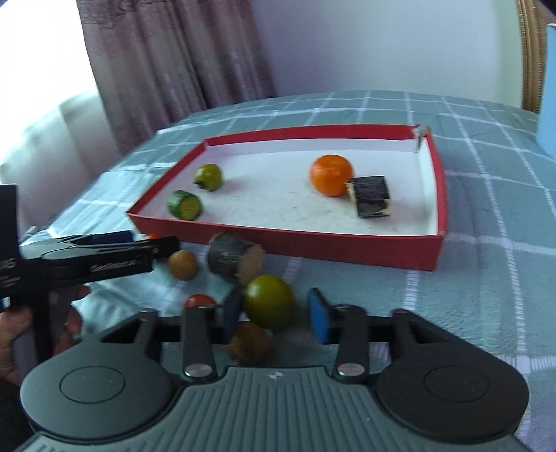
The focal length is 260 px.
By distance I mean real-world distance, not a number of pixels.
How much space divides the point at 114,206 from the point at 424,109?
58.6 cm

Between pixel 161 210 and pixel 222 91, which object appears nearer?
pixel 161 210

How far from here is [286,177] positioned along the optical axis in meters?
0.299

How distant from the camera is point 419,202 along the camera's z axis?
0.218 metres

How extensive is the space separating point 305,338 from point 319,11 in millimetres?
1254

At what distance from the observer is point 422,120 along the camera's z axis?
0.358 metres

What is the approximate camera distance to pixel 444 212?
15.6 cm

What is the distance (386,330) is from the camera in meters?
0.082

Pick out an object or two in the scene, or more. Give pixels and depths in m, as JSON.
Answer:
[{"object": "green tomato", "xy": [269, 301], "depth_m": 0.129}]

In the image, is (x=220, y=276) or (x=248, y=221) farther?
(x=248, y=221)

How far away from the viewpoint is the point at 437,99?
0.438 meters

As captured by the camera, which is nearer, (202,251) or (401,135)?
(202,251)

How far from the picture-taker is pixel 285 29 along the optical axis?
98.7 cm

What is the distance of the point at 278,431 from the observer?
1.55 inches

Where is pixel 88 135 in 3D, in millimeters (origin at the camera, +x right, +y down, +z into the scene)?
(-760, -393, 794)

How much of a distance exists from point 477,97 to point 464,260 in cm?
97.1

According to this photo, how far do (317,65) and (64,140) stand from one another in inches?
45.32

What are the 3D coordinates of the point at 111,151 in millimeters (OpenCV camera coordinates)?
(-634, -312, 821)
